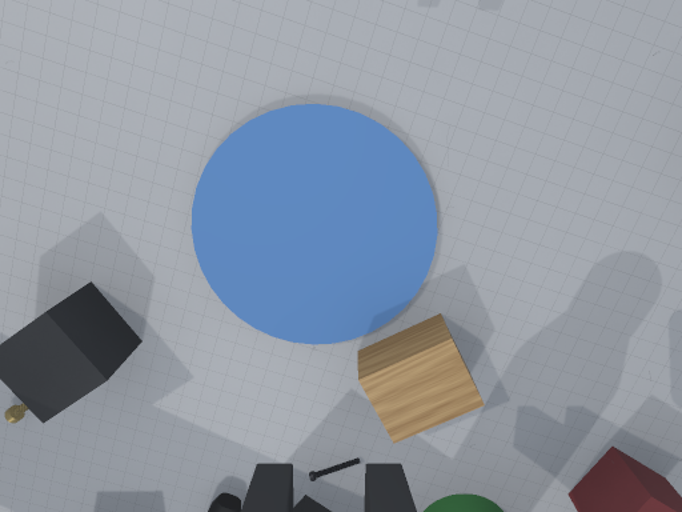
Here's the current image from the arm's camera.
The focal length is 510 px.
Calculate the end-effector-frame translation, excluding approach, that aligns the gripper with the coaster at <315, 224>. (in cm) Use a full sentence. Before approaching the coaster, the arm must first move 0.6 cm left and 3.0 cm up.
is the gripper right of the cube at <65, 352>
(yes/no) yes
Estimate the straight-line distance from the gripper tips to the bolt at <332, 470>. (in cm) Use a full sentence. The bolt at <332, 470> is located 15.4 cm from the end effector's fingertips.
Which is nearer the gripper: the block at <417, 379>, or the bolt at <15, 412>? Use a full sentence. When the block at <417, 379> and the bolt at <15, 412> are compared by distance to the fingertips, the closer is the block.
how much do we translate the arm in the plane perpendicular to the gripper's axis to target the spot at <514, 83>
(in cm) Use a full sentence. To aim the arm at the spot at <514, 83>, jog it 7.2 cm right and 8.6 cm up.
